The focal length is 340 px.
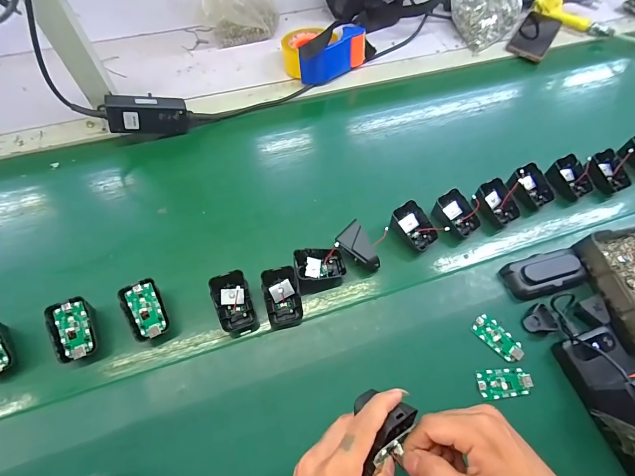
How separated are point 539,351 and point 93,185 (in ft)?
2.25

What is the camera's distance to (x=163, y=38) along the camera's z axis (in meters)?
0.73

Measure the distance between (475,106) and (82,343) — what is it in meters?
0.73

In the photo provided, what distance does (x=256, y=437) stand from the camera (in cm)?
39.7

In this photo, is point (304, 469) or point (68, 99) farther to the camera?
point (68, 99)

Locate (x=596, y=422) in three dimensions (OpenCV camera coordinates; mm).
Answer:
(323, 214, 396)

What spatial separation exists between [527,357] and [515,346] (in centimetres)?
2.0

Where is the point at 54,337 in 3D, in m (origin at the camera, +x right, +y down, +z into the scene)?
(-0.303, 0.114, 0.394)

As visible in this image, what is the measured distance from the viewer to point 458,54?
2.408ft

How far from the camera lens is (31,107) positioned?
652 mm

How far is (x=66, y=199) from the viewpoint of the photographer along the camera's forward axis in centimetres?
51.9

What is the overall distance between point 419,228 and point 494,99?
1.176 feet

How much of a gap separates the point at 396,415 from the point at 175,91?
63.9 centimetres

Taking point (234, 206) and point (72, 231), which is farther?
point (234, 206)

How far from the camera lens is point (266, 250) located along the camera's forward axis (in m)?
0.74

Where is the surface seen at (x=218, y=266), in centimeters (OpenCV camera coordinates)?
(-20.0, 5.8, 69.3)

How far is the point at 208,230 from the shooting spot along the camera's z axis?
689 mm

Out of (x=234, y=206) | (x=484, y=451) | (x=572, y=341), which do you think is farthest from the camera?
(x=234, y=206)

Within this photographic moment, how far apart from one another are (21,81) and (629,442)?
104.7 centimetres

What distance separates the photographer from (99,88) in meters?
0.52

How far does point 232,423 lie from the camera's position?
0.39 m

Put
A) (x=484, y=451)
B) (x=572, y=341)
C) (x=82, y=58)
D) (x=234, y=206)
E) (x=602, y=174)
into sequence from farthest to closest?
1. (x=234, y=206)
2. (x=602, y=174)
3. (x=82, y=58)
4. (x=572, y=341)
5. (x=484, y=451)

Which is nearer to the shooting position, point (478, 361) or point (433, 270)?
point (478, 361)
